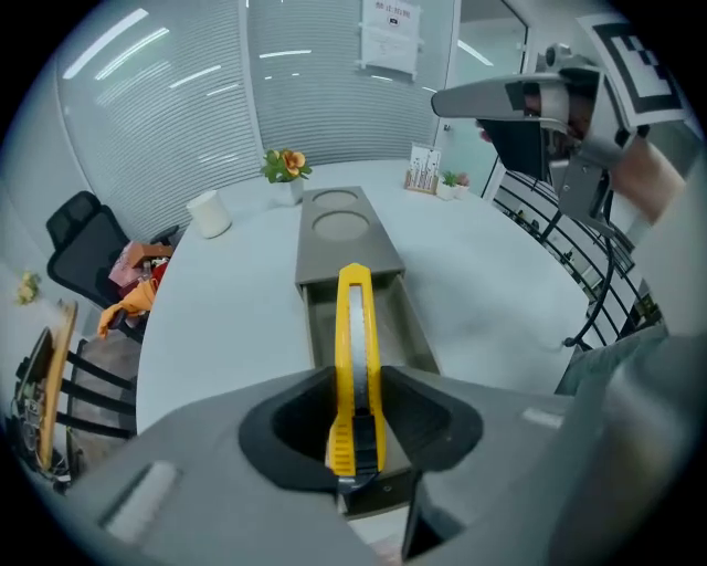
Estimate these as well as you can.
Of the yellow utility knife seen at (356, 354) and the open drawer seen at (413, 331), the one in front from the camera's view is the yellow utility knife.
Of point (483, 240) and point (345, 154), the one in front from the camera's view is point (483, 240).
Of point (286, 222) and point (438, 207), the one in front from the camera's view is point (286, 222).
